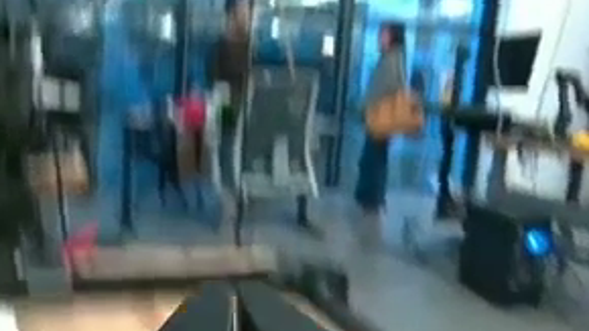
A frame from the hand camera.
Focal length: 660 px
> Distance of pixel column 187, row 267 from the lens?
85.6 cm
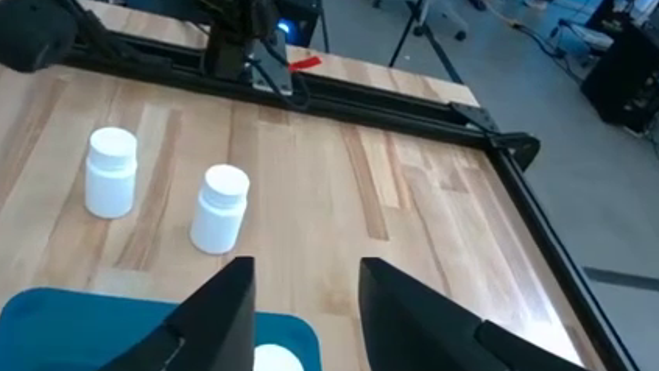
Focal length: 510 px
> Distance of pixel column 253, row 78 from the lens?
63.0 cm
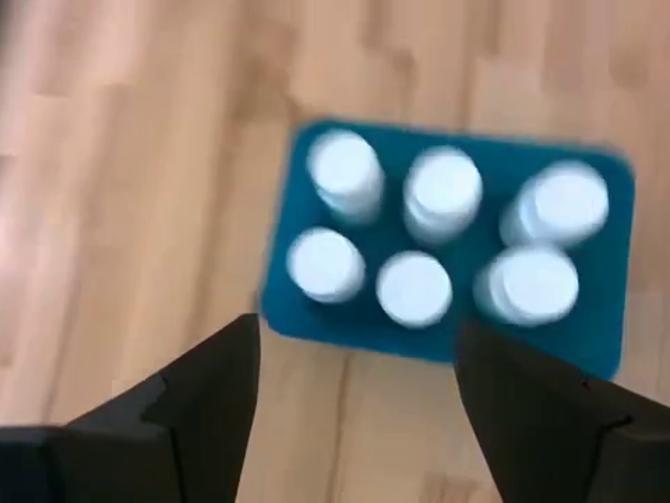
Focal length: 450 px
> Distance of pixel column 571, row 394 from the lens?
6.8 cm
